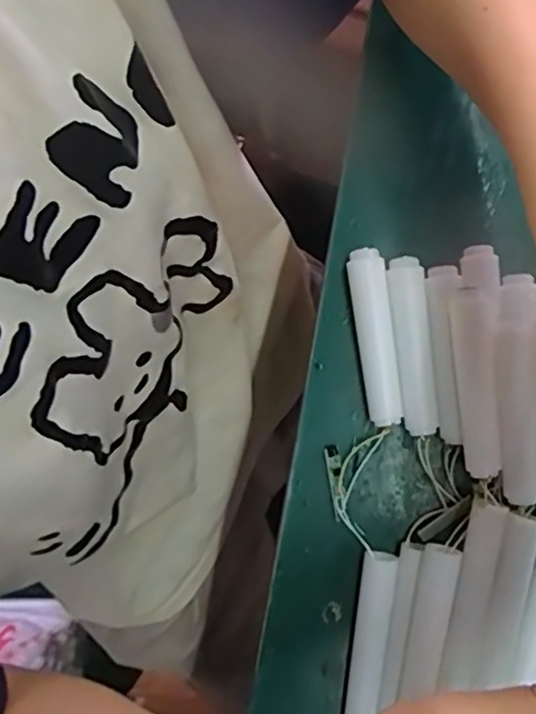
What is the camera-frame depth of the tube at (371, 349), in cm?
32.8
